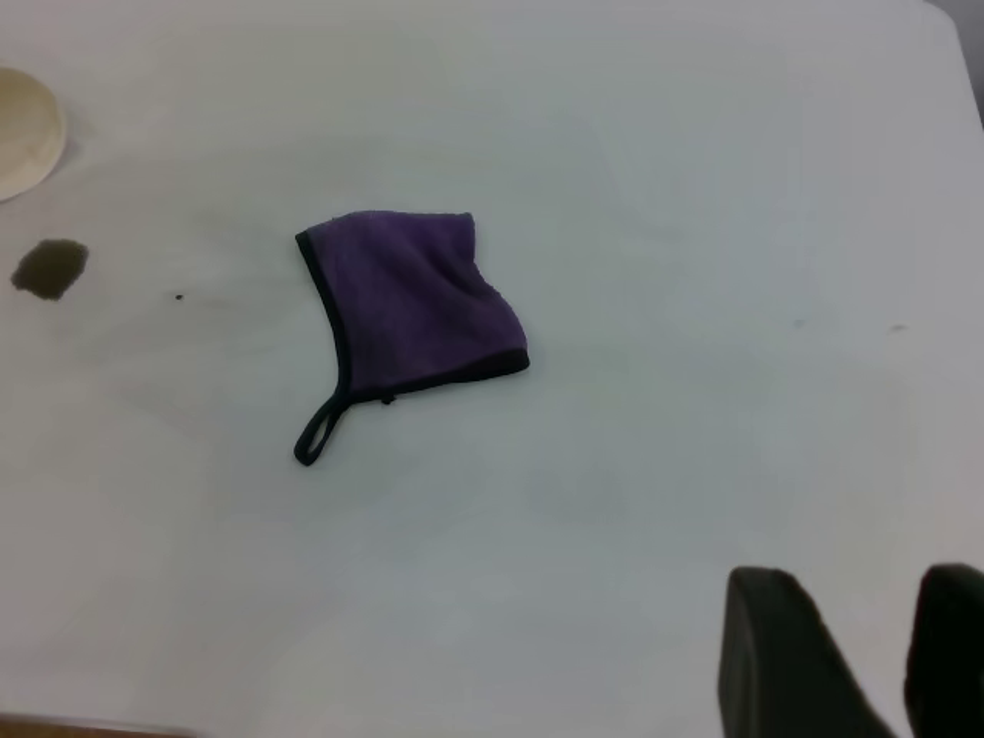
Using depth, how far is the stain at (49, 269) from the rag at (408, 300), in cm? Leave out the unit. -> 21.9
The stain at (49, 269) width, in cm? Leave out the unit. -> 4.1
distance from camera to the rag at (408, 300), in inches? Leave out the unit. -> 22.0
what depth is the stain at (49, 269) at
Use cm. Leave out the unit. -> 57.3
